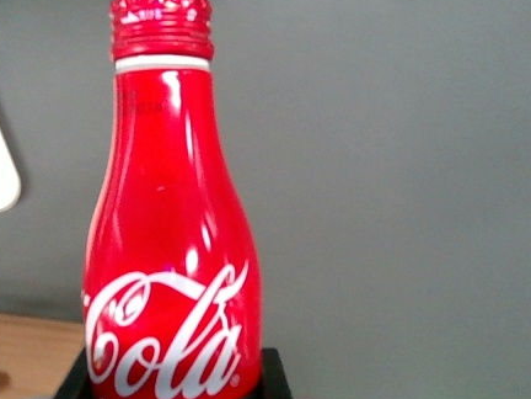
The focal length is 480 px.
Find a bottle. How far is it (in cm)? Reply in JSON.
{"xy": [171, 276], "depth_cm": 10.7}
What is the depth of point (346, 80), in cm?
52.2
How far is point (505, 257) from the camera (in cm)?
60.0
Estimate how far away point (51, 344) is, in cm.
56.7
